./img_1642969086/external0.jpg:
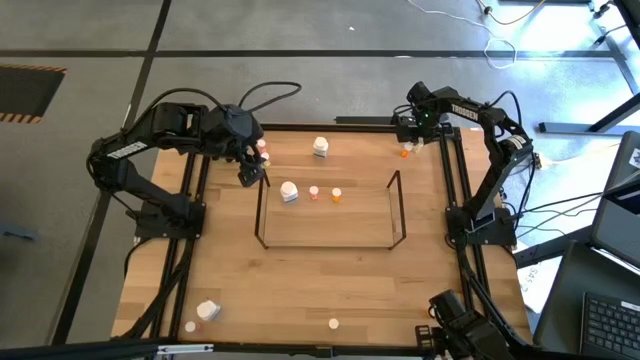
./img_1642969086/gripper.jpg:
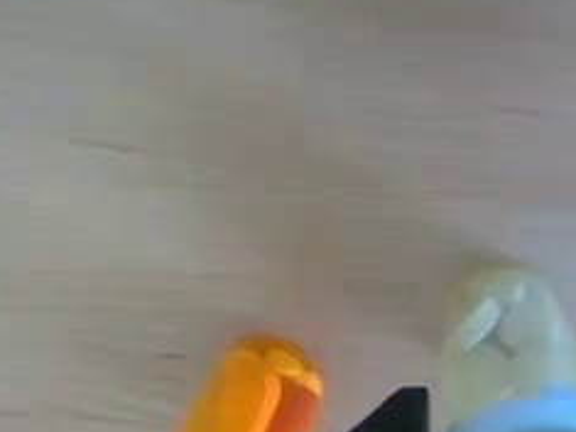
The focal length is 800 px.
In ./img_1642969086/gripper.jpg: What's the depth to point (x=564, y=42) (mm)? 129
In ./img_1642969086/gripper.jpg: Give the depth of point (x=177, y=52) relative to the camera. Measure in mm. 141
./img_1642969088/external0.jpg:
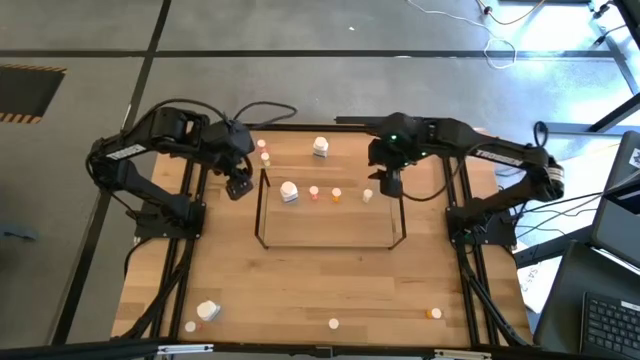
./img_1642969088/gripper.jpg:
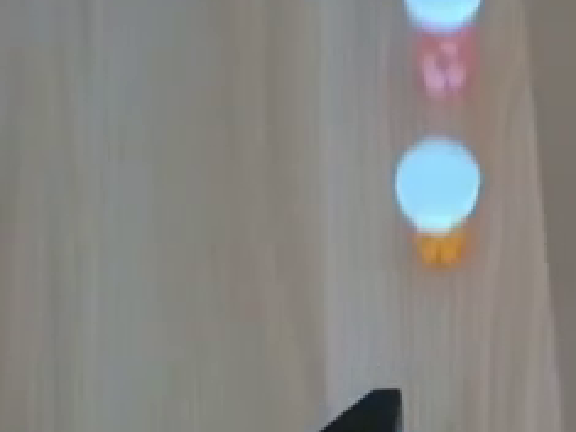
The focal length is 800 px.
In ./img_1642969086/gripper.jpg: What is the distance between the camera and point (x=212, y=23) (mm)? 139
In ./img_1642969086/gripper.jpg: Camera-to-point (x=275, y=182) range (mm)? 144
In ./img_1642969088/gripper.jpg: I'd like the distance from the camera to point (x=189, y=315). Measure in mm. 316
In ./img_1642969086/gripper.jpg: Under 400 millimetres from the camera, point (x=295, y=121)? yes
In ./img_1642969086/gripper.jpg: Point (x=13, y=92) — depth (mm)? 148
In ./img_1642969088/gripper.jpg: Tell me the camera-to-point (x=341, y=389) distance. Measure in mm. 296
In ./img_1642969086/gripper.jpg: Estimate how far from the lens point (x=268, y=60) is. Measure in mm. 139
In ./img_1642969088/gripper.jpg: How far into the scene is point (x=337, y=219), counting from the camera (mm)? 317
